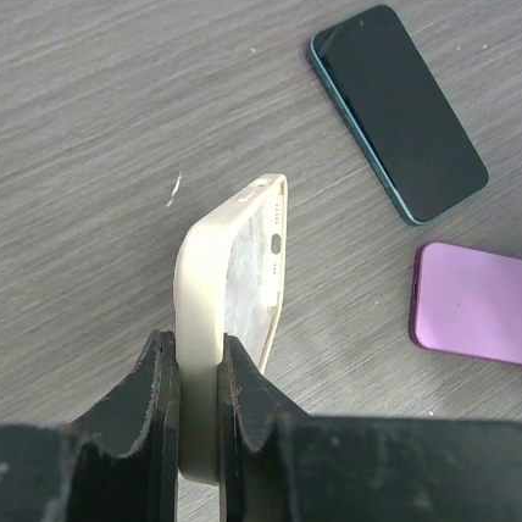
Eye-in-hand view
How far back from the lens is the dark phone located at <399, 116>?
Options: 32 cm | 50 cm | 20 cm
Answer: 32 cm
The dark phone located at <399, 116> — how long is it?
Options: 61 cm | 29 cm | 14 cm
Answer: 14 cm
